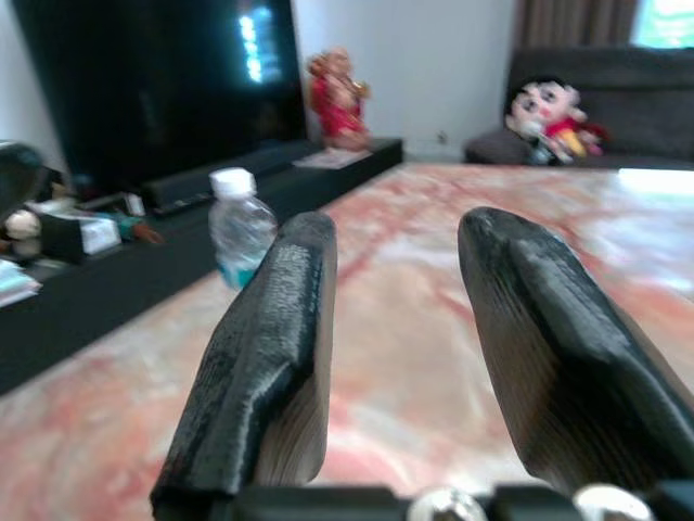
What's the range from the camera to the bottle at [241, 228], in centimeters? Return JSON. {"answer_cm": 36.9}
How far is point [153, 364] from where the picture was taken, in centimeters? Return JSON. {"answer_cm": 36.7}
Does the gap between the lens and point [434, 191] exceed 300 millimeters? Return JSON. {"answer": true}
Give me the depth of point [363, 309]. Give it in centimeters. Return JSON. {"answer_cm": 41.1}
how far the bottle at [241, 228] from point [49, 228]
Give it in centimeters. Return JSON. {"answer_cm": 89.7}
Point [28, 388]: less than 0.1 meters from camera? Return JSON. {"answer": false}
